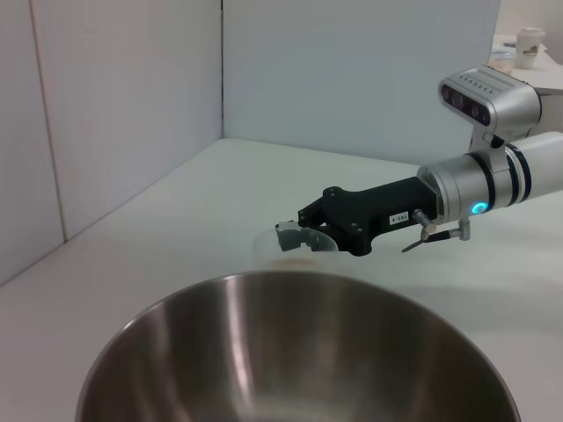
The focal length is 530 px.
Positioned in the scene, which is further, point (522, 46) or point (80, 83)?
point (522, 46)

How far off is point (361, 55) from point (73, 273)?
0.51 m

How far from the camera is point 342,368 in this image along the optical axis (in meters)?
0.37

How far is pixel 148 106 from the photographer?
2.220 feet

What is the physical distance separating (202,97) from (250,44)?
0.11 meters

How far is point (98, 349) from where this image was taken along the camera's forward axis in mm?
431

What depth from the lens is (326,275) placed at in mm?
374

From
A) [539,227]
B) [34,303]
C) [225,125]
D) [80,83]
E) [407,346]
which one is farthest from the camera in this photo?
[225,125]

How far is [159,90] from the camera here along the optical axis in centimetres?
69.6

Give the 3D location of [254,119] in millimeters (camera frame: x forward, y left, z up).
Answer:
(884, 35, 156)

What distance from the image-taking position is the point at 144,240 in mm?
590

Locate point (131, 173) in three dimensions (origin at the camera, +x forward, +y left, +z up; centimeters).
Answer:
(67.1, 18.0, 5.0)

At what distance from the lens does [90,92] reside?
0.57 meters

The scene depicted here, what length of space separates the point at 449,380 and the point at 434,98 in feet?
1.80

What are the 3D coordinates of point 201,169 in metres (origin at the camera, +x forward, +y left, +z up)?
(0.782, 0.108, 0.064)

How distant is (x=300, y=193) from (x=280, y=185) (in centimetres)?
3.7

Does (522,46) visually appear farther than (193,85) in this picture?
Yes

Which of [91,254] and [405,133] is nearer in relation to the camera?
[91,254]

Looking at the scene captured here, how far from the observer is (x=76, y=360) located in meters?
0.42

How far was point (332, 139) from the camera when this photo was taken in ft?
2.81

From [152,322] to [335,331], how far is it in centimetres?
12.6

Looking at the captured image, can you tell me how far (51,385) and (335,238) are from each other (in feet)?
0.83

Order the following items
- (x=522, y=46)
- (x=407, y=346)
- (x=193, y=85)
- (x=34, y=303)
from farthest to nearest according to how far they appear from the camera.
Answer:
(x=522, y=46) > (x=193, y=85) > (x=34, y=303) > (x=407, y=346)
